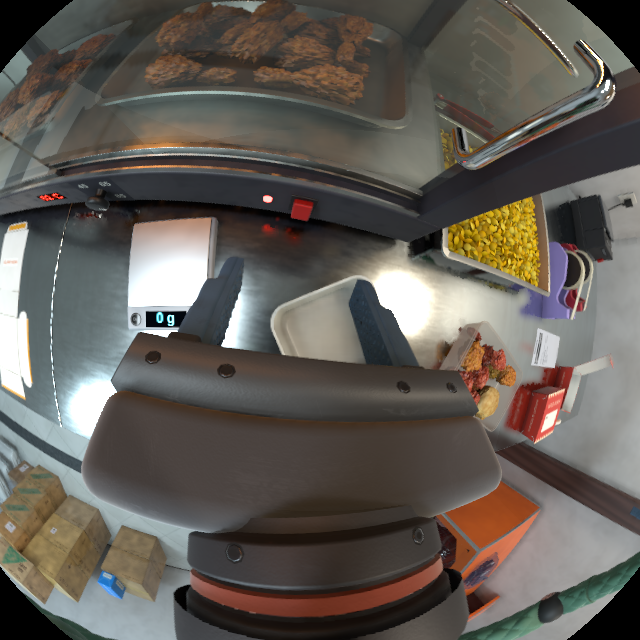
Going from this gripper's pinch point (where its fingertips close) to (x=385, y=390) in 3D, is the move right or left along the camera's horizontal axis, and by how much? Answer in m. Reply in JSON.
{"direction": "right", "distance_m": 0.032}

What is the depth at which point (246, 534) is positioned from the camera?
0.096ft

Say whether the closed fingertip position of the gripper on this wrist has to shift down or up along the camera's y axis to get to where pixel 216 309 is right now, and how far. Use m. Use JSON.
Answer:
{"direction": "down", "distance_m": 0.020}

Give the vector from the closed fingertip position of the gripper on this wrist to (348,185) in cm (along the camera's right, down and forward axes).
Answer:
(3.8, -9.5, 4.2)

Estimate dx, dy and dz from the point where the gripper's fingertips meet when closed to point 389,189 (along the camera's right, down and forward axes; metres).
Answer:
(0.077, -0.096, 0.046)

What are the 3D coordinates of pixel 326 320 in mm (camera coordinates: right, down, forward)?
(7, 1, 279)

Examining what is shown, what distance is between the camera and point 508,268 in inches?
12.55

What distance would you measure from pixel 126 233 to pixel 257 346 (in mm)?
223

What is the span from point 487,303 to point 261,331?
0.35m

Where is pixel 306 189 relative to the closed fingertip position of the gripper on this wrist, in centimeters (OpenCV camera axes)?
(0.1, -8.8, 3.9)

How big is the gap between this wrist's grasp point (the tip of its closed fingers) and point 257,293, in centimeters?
12.6

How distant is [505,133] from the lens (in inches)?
2.51

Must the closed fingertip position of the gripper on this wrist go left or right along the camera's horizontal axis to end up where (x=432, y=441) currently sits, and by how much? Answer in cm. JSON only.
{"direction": "right", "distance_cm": 4.2}

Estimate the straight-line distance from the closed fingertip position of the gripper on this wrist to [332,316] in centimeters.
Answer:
13.5

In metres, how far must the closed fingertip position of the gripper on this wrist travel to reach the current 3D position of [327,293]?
0.12

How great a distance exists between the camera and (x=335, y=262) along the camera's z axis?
279 mm

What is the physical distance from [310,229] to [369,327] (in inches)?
7.39

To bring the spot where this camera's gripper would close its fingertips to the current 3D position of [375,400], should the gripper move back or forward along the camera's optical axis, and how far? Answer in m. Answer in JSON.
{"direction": "back", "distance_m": 0.088}

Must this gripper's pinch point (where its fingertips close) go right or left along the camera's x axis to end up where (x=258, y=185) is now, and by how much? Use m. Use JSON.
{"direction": "left", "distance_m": 0.041}

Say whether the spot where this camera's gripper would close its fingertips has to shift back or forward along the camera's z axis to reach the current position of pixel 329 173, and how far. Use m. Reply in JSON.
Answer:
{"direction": "forward", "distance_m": 0.031}
